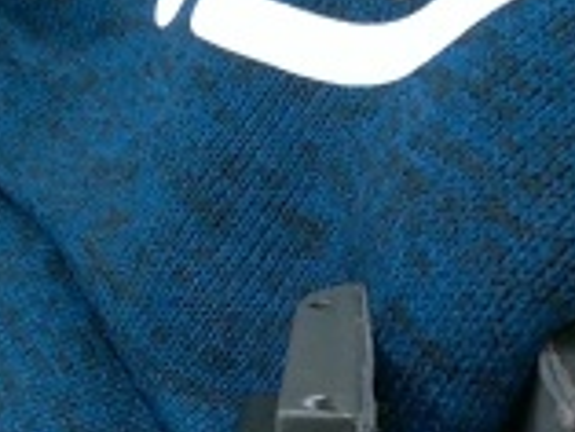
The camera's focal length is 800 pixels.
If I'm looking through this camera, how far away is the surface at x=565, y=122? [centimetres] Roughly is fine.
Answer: 8 centimeters
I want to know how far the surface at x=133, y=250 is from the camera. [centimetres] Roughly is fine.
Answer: 15 centimeters
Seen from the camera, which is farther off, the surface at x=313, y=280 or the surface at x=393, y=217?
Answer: the surface at x=313, y=280
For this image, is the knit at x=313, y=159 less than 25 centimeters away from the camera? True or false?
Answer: true
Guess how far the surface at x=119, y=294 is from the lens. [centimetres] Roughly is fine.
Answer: 15 centimeters
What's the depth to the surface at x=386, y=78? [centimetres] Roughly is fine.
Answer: 11 centimeters
